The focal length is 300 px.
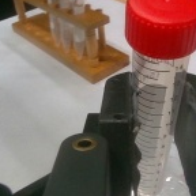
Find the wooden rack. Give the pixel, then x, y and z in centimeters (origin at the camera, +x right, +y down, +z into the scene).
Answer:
(63,42), at (-4.8, -7.9, 42.5)

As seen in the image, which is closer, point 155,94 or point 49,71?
point 155,94

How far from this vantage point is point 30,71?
435mm

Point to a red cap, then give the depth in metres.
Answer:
[165, 22], 0.055 metres

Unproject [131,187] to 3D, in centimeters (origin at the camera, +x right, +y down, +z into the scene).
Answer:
(0.9, 2.4, 8.2)

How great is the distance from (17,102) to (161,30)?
0.34 metres

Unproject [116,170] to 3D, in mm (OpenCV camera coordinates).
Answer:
(5, 19, 79)

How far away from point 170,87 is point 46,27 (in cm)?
46.9

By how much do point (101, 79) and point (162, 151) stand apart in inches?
12.24

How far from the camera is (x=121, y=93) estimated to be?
3.25 inches

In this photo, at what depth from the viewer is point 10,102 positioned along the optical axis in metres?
0.38

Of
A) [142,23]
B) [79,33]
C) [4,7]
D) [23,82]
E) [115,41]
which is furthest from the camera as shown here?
[4,7]

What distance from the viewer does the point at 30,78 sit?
42.2 cm

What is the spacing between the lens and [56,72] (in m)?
0.43

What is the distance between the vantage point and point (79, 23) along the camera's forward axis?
0.35m

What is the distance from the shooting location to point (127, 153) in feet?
0.25

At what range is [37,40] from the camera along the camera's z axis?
0.48 meters

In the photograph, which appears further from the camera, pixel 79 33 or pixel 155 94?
pixel 79 33

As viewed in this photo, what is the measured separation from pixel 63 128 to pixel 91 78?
85mm
